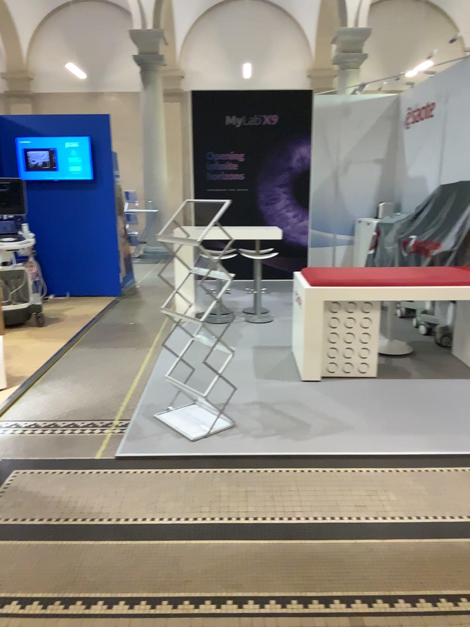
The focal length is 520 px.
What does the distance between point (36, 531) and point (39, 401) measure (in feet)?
5.09

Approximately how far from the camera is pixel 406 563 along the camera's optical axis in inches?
83.1

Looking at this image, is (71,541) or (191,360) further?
(191,360)

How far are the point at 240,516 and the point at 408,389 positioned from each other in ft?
6.60

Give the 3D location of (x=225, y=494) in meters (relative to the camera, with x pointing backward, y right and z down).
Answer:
(-2.59, -0.04, 0.94)

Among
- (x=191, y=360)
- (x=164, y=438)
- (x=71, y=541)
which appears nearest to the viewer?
(x=71, y=541)

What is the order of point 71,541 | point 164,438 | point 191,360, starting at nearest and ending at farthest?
point 71,541 < point 164,438 < point 191,360

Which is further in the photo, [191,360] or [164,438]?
[191,360]

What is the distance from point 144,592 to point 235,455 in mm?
1085

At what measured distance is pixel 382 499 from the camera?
255cm

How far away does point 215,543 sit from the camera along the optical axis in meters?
2.23

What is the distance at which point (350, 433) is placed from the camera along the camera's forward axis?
324cm

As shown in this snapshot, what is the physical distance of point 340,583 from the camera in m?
2.01

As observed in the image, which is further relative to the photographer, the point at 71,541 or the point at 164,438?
the point at 164,438

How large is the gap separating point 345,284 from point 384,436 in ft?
4.17

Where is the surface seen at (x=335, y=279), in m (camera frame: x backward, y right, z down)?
(-4.09, 0.80, -0.22)

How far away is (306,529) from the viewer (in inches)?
91.6

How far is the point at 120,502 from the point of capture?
8.29 ft

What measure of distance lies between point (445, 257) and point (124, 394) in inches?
121

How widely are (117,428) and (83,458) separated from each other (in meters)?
0.39

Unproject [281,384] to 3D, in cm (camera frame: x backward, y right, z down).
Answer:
(-402, 37, 60)

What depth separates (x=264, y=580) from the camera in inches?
80.0

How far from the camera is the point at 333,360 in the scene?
418 centimetres
